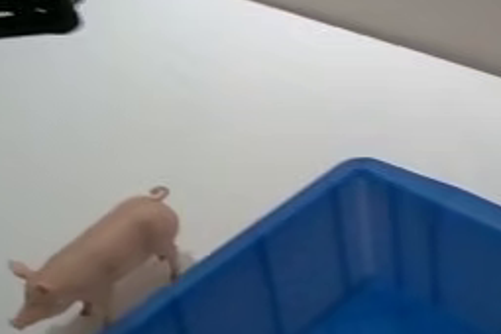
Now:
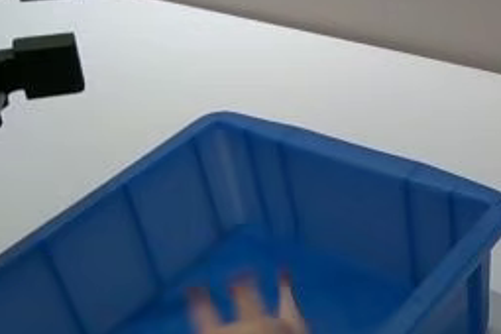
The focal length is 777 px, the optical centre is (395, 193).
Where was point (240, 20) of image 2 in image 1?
[367, 40]
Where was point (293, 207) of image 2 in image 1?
[436, 270]
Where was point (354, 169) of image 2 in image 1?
out of view
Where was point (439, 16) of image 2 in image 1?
out of view
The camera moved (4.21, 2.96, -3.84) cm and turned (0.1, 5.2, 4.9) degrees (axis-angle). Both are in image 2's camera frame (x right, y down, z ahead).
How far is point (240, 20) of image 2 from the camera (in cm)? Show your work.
Match in image 1: (367, 40)
Lens distortion: small
With the camera's turn undone = (367, 40) rotated by (-0.1, -5.2, -4.9) degrees = (283, 46)
Disparity in x = 283 − 240 = 43 px
Pixels from centre = 283 − 395 = -112 px
Depth = (focal length × move right − pixels from centre × move ahead) ÷ disparity = (777 × 4.21 − (-112) × (-3.84)) ÷ 43 = (3271.17 − 430.08) ÷ 43 = 2841.09 ÷ 43 = 66.1 cm
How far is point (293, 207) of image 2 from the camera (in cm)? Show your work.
Match in image 1: (436, 270)
Lens distortion: small
With the camera's turn undone = (436, 270) rotated by (-0.1, -5.2, -4.9) degrees = (372, 271)
Disparity in x = 372 − 293 = 79 px
Pixels from centre = 372 − 395 = -23 px
Depth = (focal length × move right − pixels from centre × move ahead) ÷ disparity = (777 × 4.21 − (-23) × (-3.84)) ÷ 79 = (3271.17 − 88.32) ÷ 79 = 3182.85 ÷ 79 = 40.3 cm
